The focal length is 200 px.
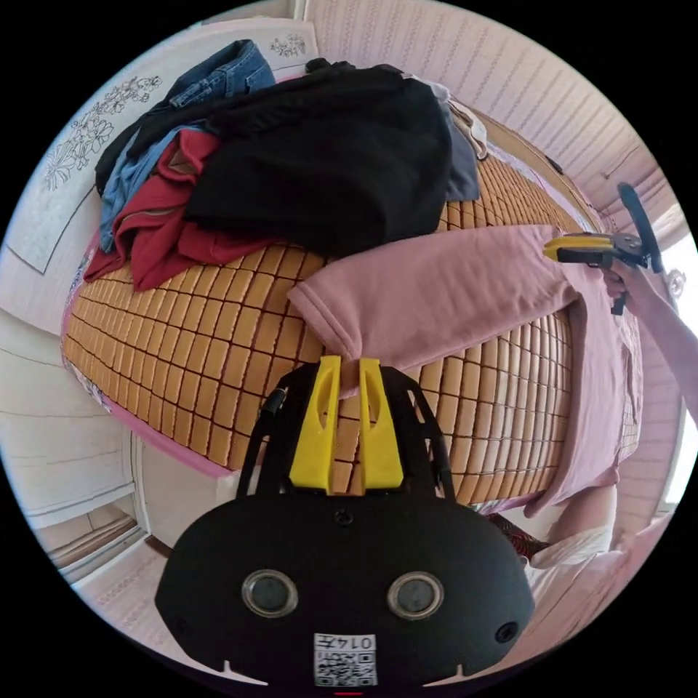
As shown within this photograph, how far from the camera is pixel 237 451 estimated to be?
172mm

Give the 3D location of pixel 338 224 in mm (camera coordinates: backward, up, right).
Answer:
(-171, 127, -14)

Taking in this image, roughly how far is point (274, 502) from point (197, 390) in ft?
0.631

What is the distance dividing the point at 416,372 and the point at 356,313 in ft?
0.272

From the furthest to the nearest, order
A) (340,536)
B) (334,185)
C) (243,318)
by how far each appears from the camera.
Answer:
1. (243,318)
2. (334,185)
3. (340,536)

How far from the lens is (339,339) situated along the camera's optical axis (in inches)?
6.96

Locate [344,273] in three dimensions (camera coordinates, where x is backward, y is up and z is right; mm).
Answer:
(-185, 79, -8)

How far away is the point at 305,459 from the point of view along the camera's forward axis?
6.6cm

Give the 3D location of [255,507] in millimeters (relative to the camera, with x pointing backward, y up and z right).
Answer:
(-45, -43, -28)

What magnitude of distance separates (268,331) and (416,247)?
0.176m

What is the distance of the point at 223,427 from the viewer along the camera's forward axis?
0.175m

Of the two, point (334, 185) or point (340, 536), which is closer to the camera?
point (340, 536)

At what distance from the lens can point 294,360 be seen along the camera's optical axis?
0.628 feet

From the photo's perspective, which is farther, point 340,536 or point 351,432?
point 351,432

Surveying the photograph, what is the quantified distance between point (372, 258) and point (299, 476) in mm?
187

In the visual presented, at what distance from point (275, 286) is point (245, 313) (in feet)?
0.141

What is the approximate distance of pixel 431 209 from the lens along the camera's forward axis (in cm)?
19.1

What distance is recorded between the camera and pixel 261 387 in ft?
0.605

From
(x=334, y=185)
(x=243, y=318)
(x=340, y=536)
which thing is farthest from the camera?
(x=243, y=318)

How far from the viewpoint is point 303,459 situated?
6.6 cm

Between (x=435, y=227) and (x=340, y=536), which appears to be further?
(x=435, y=227)

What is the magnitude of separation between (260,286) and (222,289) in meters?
0.048

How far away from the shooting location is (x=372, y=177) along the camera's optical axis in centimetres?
13.8
